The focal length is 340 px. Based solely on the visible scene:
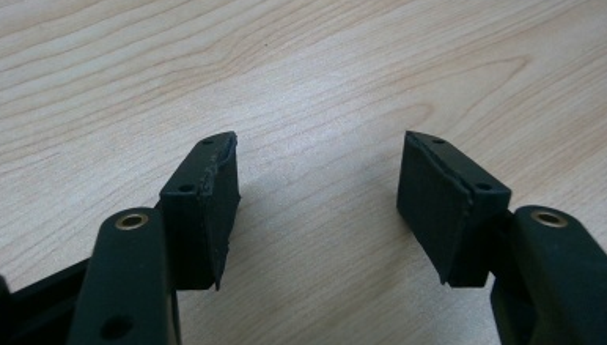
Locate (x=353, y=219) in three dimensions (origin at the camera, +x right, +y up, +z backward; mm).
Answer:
(15, -15, -106)

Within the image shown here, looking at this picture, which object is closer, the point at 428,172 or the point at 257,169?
the point at 428,172

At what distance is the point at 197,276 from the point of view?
7.5 centimetres

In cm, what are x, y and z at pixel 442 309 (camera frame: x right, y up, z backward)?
(3.8, -3.8, -9.5)

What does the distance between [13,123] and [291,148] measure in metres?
0.100

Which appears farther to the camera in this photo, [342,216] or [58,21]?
[58,21]

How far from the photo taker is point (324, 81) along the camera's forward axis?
0.131 metres

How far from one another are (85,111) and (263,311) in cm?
9.5

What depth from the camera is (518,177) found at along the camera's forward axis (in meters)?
0.114

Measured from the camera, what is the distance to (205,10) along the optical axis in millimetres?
147

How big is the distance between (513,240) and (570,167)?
0.236 ft

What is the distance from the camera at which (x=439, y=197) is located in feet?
0.259

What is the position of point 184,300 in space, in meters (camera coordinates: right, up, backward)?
(-0.033, -0.036, -0.095)

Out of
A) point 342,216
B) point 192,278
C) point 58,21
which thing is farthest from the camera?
point 58,21

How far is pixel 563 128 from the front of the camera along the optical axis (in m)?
0.124

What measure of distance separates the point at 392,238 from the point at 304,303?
3.2cm

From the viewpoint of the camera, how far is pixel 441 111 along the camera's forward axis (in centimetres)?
12.6

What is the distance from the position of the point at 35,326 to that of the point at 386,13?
0.156m

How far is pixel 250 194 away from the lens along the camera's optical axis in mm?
109

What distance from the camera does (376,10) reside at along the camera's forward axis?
0.149 meters

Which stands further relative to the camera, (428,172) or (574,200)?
(574,200)

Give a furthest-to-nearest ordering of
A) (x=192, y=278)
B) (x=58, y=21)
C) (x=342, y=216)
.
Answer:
(x=58, y=21) → (x=342, y=216) → (x=192, y=278)
